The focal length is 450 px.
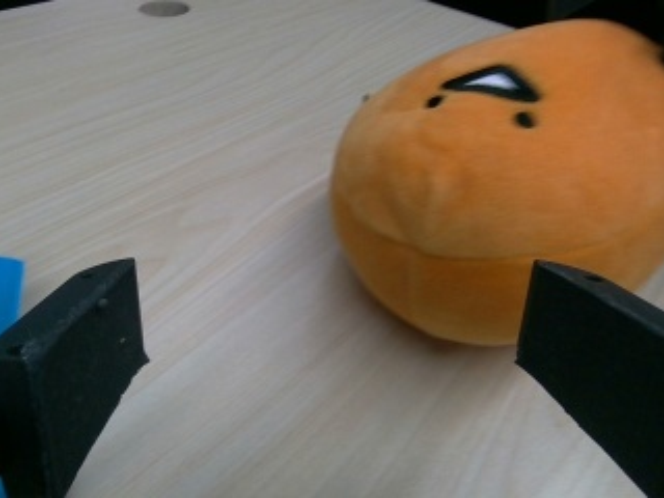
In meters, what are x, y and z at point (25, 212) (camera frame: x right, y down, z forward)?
(-0.155, -0.018, 0.212)

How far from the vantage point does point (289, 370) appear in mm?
173

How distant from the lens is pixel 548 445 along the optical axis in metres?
0.167

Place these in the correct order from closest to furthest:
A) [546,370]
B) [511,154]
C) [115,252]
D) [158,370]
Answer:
[546,370] < [511,154] < [158,370] < [115,252]

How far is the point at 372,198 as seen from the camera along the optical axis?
0.484 feet

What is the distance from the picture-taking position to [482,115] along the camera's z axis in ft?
0.462

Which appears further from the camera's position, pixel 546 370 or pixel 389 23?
pixel 389 23

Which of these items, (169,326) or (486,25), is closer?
(169,326)

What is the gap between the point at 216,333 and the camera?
18.0 cm

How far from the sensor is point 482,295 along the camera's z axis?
0.464 ft

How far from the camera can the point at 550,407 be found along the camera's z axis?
0.582ft

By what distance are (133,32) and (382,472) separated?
40.2 centimetres

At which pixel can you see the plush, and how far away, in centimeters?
[526,177], 13.4 centimeters

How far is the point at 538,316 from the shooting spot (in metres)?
0.094

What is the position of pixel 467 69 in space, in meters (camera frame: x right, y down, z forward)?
(0.044, -0.059, 0.153)

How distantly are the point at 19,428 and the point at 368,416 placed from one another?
12.6cm

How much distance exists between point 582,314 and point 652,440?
0.82 inches

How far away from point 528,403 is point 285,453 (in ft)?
0.309
